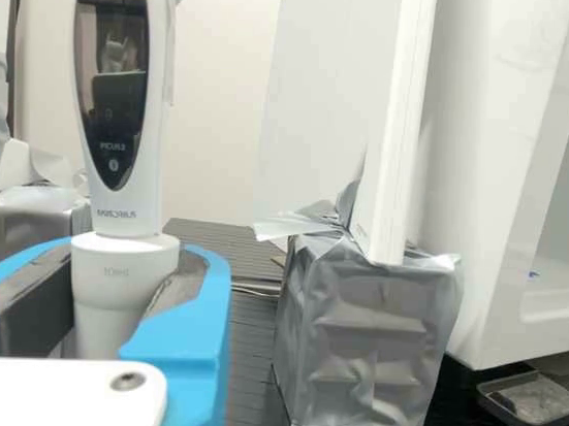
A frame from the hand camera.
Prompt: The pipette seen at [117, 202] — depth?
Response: about 11.0 centimetres

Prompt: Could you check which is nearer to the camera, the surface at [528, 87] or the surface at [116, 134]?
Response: the surface at [116, 134]

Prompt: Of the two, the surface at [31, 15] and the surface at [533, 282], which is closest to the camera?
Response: the surface at [533, 282]

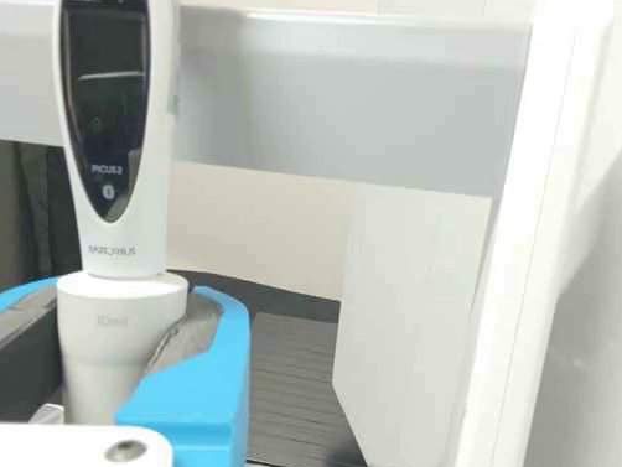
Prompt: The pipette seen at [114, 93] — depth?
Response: about 10.4 centimetres

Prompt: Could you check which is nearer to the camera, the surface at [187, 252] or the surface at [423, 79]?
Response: the surface at [423, 79]

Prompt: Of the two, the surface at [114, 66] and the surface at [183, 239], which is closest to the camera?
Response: the surface at [114, 66]

